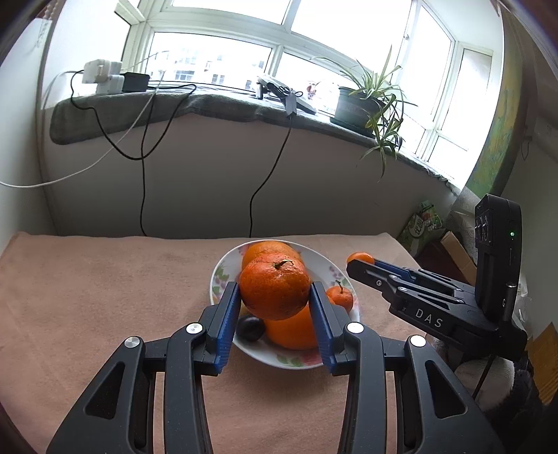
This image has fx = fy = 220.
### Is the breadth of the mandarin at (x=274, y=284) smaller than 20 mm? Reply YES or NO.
NO

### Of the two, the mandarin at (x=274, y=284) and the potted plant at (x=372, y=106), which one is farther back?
the potted plant

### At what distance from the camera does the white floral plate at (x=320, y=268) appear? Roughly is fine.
293 mm

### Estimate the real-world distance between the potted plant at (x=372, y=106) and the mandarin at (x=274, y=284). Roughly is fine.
518 mm

